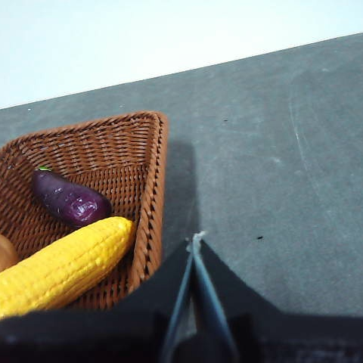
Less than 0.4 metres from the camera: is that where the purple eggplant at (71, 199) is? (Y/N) Y.
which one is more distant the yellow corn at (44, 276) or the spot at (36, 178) The spot at (36, 178).
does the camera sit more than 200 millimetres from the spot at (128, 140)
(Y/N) Y.
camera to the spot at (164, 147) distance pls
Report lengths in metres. Roughly 0.330 metres.
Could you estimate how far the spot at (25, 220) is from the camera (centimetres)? Roughly 35.4 centimetres.
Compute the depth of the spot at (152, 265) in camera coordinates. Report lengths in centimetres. Roughly 20.3 centimetres.
